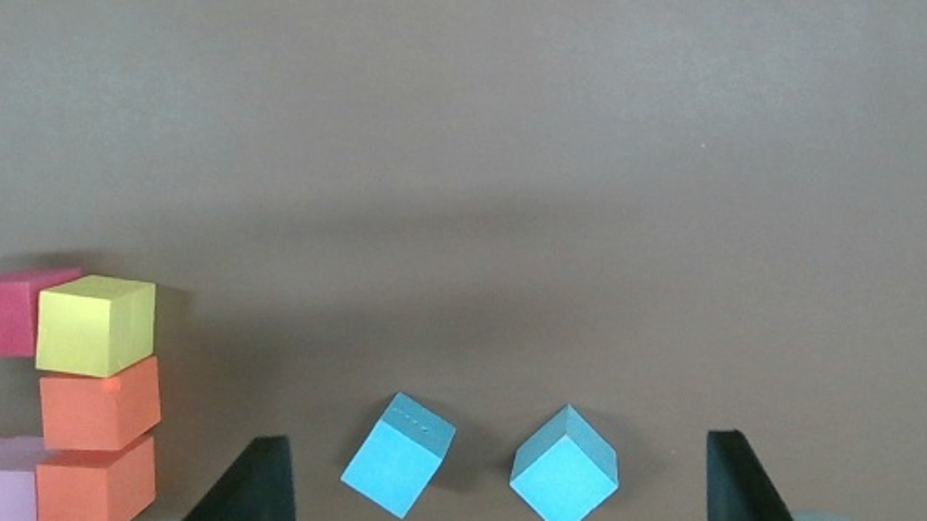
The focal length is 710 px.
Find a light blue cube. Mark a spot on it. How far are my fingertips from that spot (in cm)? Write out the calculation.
Where the fingertips would meet: pixel (501, 442), depth ~ 16.4 cm
Light blue cube: pixel (396, 463), depth ~ 54.6 cm
Forward = object depth - fingertip depth = 54.6 - 16.4 = 38.2 cm
Right of the fingertips ~ -10.8 cm
Down from the fingertips ~ 15.7 cm
Straight-line distance = sqrt(forward**2 + right**2 + down**2) = sqrt(38.2**2 + (-10.8)**2 + 15.7**2) = 42.7 cm
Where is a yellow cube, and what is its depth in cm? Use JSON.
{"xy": [97, 319], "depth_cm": 54.5}
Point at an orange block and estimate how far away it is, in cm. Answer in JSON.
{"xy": [93, 492], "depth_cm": 55.4}
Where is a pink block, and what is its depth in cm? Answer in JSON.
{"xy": [0, 305], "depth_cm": 55.0}
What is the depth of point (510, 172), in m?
0.58
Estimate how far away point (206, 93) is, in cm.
58.8
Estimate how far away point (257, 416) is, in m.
0.61
